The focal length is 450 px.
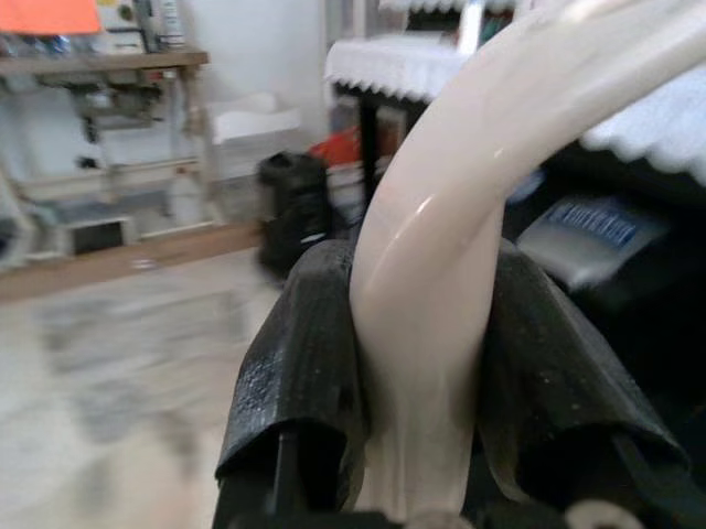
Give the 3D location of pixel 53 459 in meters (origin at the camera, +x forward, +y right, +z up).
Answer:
(0.942, -0.633, -0.425)

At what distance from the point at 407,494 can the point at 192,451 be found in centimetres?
101.1

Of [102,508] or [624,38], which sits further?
[102,508]

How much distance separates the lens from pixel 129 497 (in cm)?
87.2

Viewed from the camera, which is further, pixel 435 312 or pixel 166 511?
pixel 166 511

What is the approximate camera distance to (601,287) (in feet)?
2.280

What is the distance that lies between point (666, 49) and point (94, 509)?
108.7 centimetres

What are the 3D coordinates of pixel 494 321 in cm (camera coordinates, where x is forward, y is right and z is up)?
(6.5, 2.1, -0.9)

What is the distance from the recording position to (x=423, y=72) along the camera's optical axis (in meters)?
1.031

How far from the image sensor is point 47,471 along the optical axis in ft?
3.016

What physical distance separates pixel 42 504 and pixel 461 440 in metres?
1.101

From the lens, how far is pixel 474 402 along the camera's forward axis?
0.071 metres

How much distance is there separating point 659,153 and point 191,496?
1.005m

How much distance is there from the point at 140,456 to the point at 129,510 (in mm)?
112

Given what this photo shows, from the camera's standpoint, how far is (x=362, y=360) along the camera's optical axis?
2.64 inches

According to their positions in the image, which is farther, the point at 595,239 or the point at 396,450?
the point at 595,239

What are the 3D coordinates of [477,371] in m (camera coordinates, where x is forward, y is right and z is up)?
(0.068, 0.019, -0.017)

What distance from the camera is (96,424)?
101.2 cm

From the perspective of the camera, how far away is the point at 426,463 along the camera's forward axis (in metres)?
0.075

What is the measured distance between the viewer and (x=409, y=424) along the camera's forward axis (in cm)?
7.0

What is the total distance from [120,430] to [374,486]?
1.113 metres
